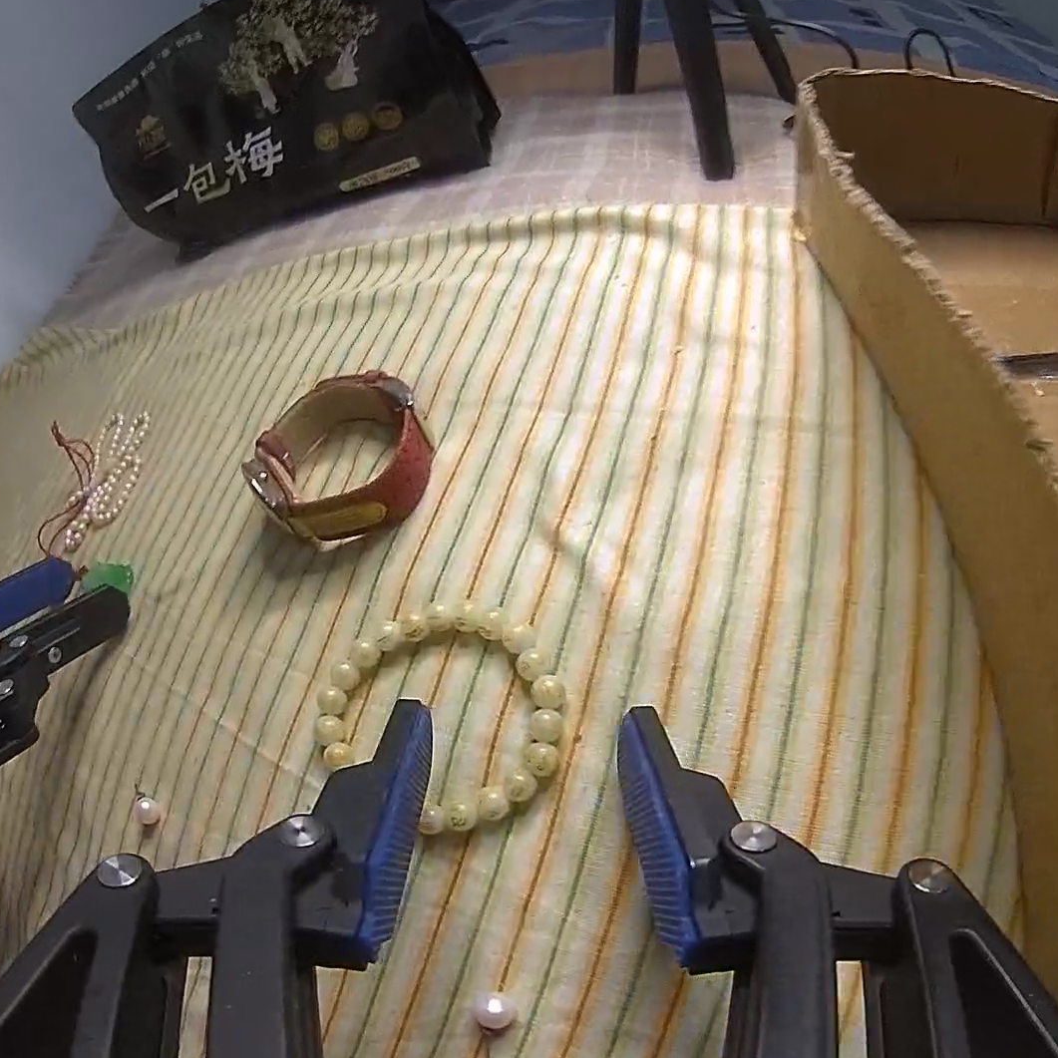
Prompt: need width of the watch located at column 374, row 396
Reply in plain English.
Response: In reality, the watch located at column 374, row 396 is 5.4 centimetres wide.

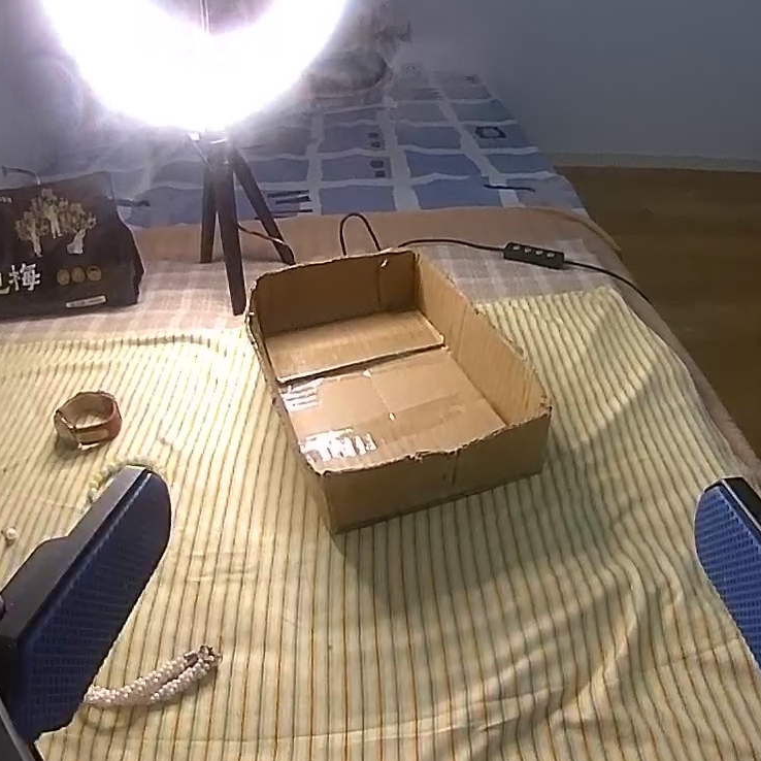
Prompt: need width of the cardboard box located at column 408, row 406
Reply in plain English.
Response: In reality, the cardboard box located at column 408, row 406 is 18.9 centimetres wide.

